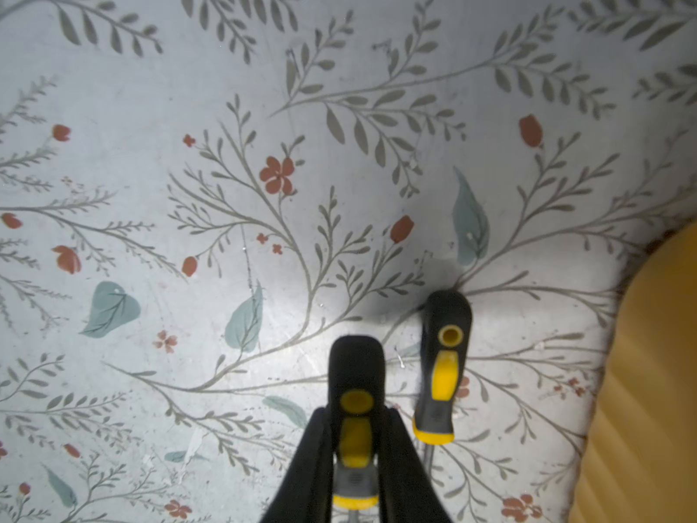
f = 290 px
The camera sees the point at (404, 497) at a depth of 6.0 cm.
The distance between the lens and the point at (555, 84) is 8.8 cm.
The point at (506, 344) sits 11.6 cm from the camera.
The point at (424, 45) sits 8.9 cm from the camera.
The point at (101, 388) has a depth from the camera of 14.6 cm.
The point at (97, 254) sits 12.4 cm from the camera.
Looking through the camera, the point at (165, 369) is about 13.8 cm away.
